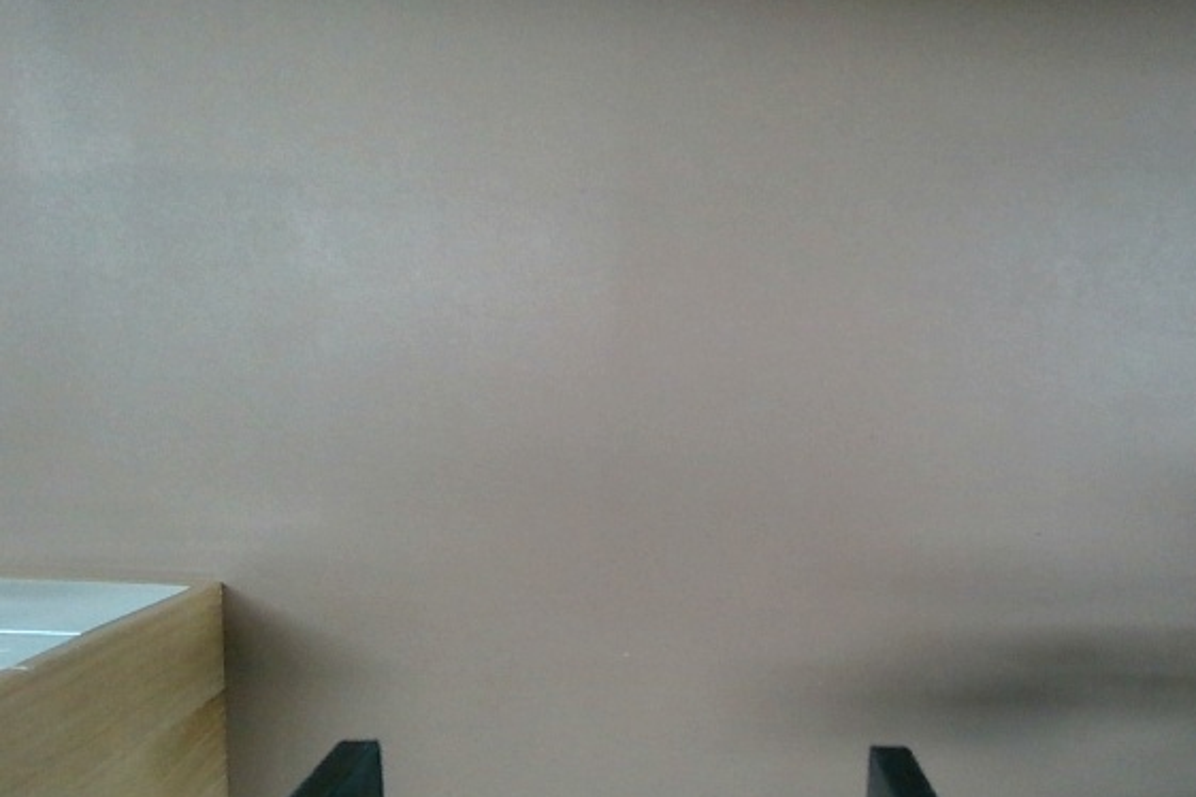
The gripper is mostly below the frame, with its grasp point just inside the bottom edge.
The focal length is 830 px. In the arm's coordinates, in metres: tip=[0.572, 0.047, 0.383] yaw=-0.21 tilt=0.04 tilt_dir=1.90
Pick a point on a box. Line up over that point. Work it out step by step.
Box: at (116, 727)
Going straight down, the gripper lands at: (677, 507)
Offset right in the image ≈ -0.309 m
Offset up in the image ≈ -0.107 m
Image right, in the arm's axes = (cos(yaw), sin(yaw)) = (cos(-0.21), sin(-0.21)) = (0.978, -0.208)
Image up, in the arm's axes = (-sin(yaw), cos(yaw)) = (0.208, 0.978)
Move = offset right * image right + offset up * image up = -0.309 * (0.978, -0.208) + (-0.107) * (0.208, 0.978) = (-0.324, -0.040) m
Goal = tip + move = (0.572, 0.047) + (-0.324, -0.040) = (0.248, 0.007) m
Distance to move = sqrt((-0.324)^2 + (-0.040)^2) = 0.326 m
Lined up already (within 0.02 m)? 0.326 >= 0.02, so no
